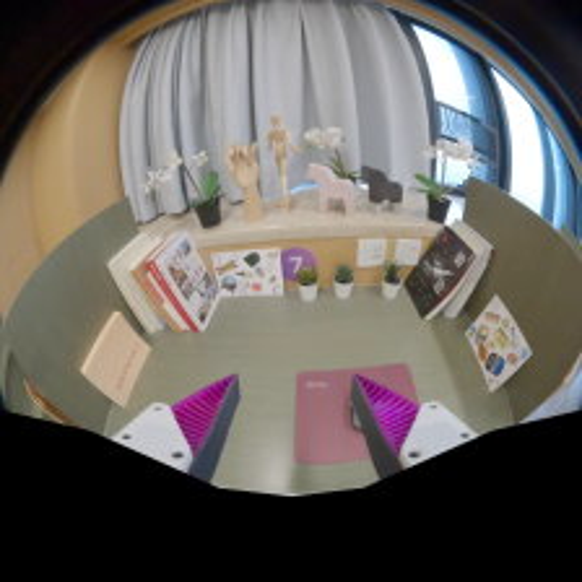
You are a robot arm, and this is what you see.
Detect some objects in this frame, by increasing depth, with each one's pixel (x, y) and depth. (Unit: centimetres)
1. pink mouse pad: [326, 435]; 36.5 cm
2. book: [481, 248]; 41.9 cm
3. book: [115, 359]; 42.7 cm
4. book: [445, 263]; 52.5 cm
5. book: [154, 294]; 52.9 cm
6. book: [177, 266]; 54.9 cm
7. wooden hand model: [242, 164]; 55.7 cm
8. white potted orchid: [432, 193]; 56.1 cm
9. book: [141, 245]; 56.8 cm
10. white potted orchid: [333, 139]; 58.6 cm
11. wooden mannequin figure: [279, 136]; 59.3 cm
12. black horse figurine: [380, 188]; 59.7 cm
13. pink horse figurine: [328, 185]; 61.0 cm
14. white potted orchid: [206, 203]; 61.9 cm
15. small potted plant: [391, 284]; 62.1 cm
16. small potted plant: [344, 276]; 65.1 cm
17. small potted plant: [307, 279]; 65.8 cm
18. sticker sheet: [248, 271]; 68.4 cm

